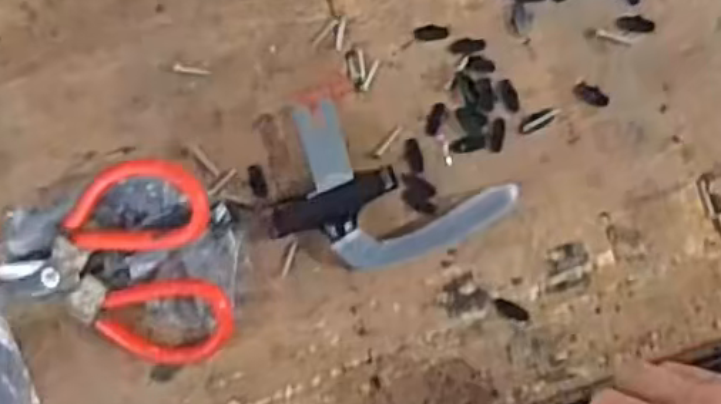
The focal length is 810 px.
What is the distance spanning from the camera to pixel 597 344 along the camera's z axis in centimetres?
49.7

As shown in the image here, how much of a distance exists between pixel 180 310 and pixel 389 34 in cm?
22.8

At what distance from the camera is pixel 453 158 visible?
1.718 feet

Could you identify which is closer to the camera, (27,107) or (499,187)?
(499,187)

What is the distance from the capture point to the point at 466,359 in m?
0.507

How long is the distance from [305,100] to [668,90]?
9.05 inches

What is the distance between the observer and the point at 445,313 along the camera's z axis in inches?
20.28

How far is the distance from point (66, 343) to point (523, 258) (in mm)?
309

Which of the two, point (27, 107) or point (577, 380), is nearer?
point (577, 380)

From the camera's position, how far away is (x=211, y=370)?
0.535 m

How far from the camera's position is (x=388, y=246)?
1.667ft

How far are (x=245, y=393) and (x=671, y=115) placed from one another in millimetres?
323

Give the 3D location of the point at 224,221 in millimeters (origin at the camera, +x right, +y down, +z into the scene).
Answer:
(-87, 12, 526)

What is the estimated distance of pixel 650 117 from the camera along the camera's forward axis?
508 mm

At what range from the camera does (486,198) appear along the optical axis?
0.505m

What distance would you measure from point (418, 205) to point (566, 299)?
110mm

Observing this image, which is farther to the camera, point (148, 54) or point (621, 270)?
point (148, 54)

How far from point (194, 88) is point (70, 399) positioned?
224 mm

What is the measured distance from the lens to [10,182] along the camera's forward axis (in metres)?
0.565

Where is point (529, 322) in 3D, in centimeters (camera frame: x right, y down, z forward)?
(10.5, 7.5, 50.4)

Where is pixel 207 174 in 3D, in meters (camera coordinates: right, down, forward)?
(-0.102, -0.019, 0.547)
